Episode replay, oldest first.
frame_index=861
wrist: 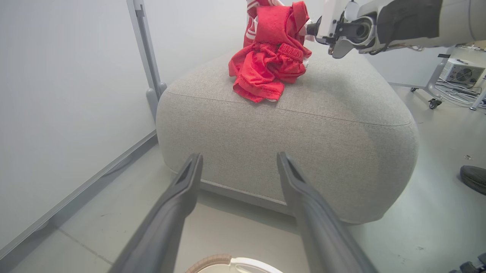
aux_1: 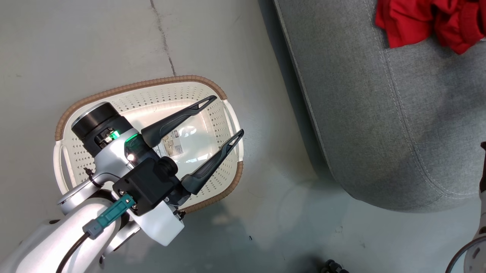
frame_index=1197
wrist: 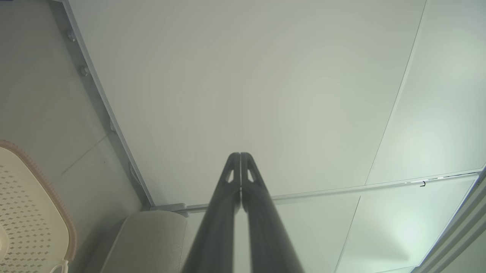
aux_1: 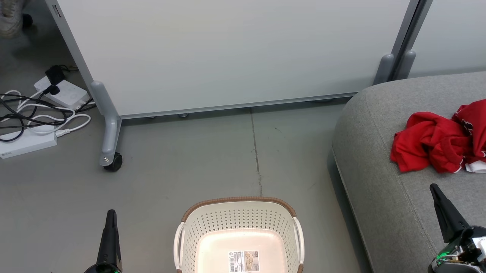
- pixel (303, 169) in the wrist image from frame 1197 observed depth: 937 mm
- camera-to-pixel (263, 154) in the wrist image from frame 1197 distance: 879 mm
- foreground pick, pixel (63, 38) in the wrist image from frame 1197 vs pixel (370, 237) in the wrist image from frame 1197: pixel (63, 38) in the wrist image from frame 1197
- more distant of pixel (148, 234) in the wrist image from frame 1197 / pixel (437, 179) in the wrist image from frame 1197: pixel (437, 179) in the wrist image from frame 1197
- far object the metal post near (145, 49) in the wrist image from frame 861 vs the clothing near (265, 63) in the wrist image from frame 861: the metal post
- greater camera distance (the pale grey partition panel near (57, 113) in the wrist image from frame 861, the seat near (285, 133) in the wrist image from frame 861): the pale grey partition panel
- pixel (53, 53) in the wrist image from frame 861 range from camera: 395 mm
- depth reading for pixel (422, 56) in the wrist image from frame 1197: 659 mm
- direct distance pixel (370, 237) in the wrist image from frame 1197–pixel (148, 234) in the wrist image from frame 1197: 1417 mm
